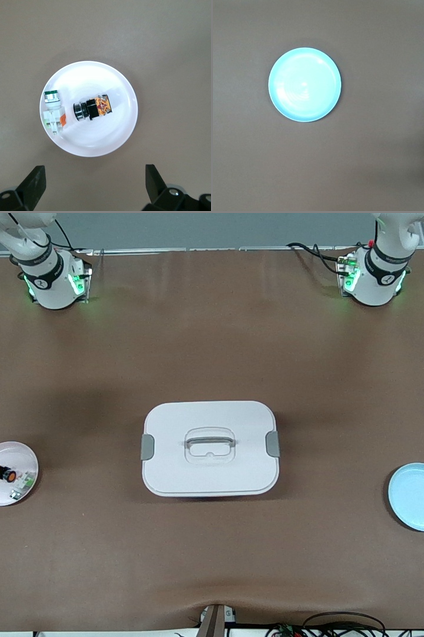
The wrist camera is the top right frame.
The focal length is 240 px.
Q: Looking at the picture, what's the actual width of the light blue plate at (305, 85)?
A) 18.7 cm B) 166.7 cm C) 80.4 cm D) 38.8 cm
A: A
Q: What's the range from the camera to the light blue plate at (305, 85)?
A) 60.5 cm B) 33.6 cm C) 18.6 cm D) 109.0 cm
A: A
